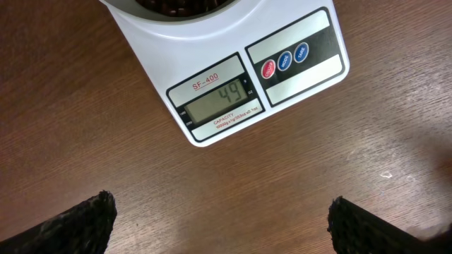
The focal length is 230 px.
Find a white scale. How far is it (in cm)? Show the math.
Location: (236, 62)
Opposite edges: (147, 73), (347, 73)
Span in the image = 347 - 147 = 200 px
Actual span ~ 16.5 cm
Distance = focal length * actual span / span in the image = 230 * 16.5 / 200 = 19.0 cm
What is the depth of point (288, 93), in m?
0.196
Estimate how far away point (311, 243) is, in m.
0.257
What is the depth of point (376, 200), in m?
0.241
